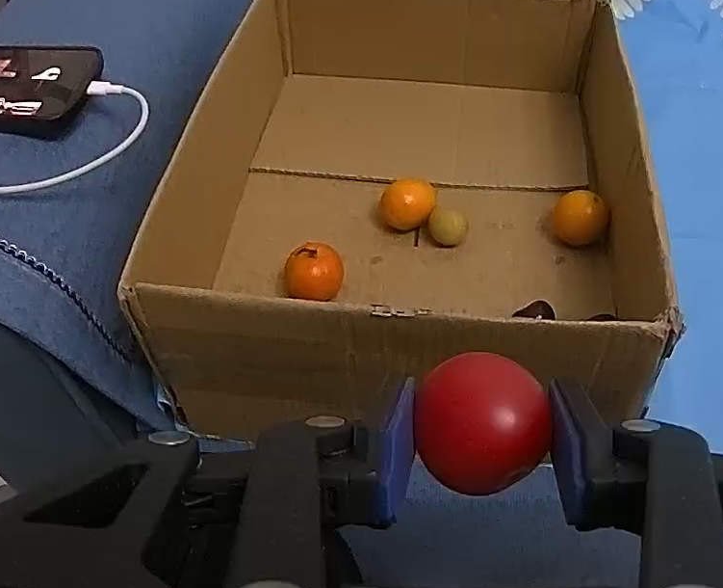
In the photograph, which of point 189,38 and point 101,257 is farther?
point 189,38

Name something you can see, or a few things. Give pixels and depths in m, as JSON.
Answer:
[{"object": "open cardboard box", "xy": [400, 356], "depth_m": 0.356}, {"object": "small yellow-green fruit", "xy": [448, 226], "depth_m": 0.491}, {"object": "blue sofa armrest", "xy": [24, 209], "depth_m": 0.370}, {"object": "red round fruit", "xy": [481, 423], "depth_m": 0.131}]

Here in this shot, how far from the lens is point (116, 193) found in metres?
0.420

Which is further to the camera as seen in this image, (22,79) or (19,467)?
(19,467)

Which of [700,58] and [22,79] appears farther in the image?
[700,58]

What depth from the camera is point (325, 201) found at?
21.07 inches

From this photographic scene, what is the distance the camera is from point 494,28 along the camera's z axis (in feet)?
1.866

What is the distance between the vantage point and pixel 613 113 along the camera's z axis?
18.94 inches

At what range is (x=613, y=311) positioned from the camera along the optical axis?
0.450 meters

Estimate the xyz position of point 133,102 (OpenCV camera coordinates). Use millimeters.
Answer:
(-151, -118, 436)

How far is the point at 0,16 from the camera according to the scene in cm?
49.3

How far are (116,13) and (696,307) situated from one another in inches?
19.34

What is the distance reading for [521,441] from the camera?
0.129 meters

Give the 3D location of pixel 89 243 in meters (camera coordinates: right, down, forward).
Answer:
(-0.159, -0.026, 0.394)

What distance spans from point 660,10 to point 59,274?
2.286 feet

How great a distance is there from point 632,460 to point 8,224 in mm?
357

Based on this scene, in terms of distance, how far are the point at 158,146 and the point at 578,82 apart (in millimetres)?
364

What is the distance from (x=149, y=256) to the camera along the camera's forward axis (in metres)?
0.388
